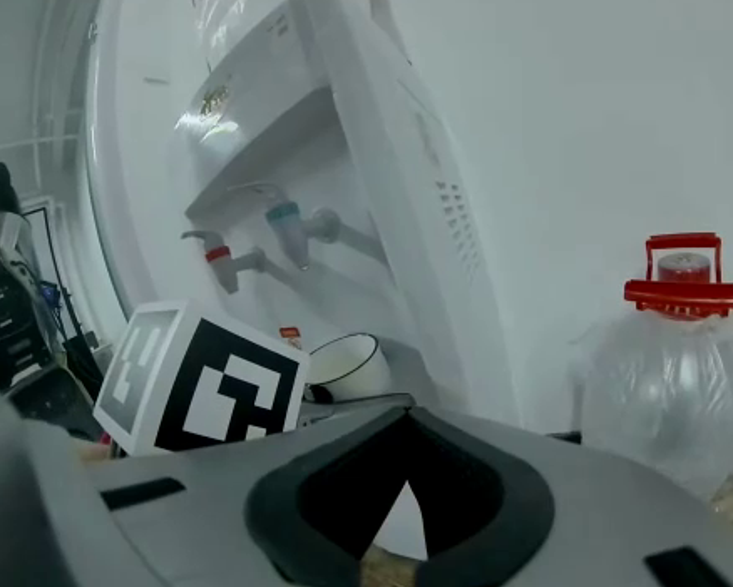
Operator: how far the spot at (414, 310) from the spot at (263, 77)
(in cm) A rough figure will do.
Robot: Estimated: 22 centimeters.
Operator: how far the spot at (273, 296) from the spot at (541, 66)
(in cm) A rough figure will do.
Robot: Estimated: 49 centimeters.
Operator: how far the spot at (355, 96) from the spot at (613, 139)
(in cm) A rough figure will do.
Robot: Estimated: 38 centimeters.
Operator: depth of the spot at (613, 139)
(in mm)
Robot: The camera is 217 millimeters from the spot at (613, 139).
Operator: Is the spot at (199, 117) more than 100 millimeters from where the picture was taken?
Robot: yes
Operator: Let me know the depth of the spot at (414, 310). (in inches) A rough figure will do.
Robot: Looks like 7 inches.
